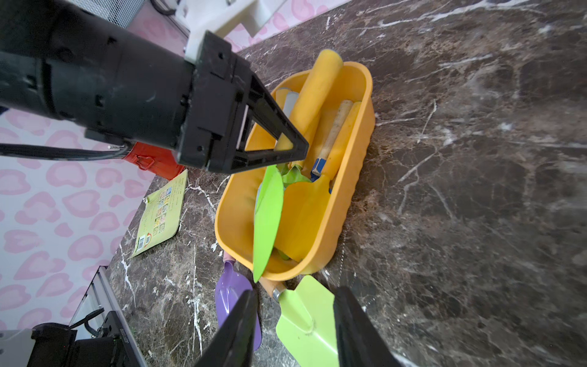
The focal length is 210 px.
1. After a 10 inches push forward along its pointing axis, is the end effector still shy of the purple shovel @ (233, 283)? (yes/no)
No.
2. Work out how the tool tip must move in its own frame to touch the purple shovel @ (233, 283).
Using the gripper's own axes, the move from the fingertips to the purple shovel @ (233, 283) is 3.0 inches left, 5.5 inches down and 4.8 inches forward.
